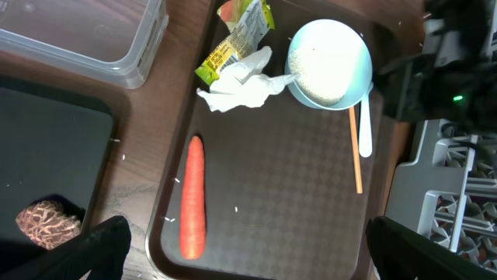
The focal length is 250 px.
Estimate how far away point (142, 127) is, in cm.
30.9
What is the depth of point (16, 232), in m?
0.266
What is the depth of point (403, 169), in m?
0.369
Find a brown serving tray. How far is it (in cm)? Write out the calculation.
Location: (278, 147)
Edges: (163, 175), (382, 194)
Span in the image = sqrt((382 - 163)^2 + (194 - 175)^2) = 220 px
Actual span ≈ 30.6 cm
Depth = focal length * actual span / span in the image = 250 * 30.6 / 220 = 34.8 cm
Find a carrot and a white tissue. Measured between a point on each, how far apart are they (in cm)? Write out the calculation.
Carrot: pixel (192, 222), depth ≈ 28.6 cm
White tissue: pixel (244, 86), depth ≈ 30.7 cm
Gap across the image ≈ 16.9 cm
Depth gap = 30.7 - 28.6 = 2.1 cm
Total distance = sqrt(gap across the image^2 + depth gap^2) = sqrt(16.9^2 + 2.1^2) = 17.0 cm
